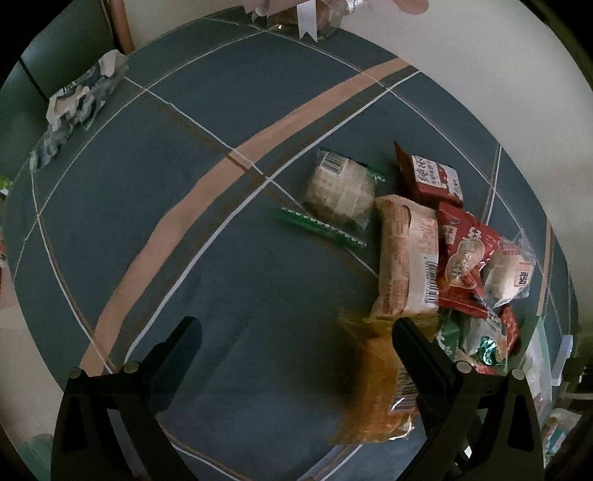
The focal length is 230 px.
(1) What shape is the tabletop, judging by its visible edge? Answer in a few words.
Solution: Rounded, with a curved edge
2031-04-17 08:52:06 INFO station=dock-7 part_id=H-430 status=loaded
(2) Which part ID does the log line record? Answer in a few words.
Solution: Part ID H-430
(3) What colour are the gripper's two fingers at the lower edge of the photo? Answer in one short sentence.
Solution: The gripper's fingers are black.
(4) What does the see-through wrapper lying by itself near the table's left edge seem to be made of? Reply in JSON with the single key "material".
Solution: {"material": "plastic"}
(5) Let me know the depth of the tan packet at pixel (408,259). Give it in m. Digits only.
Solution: 0.145
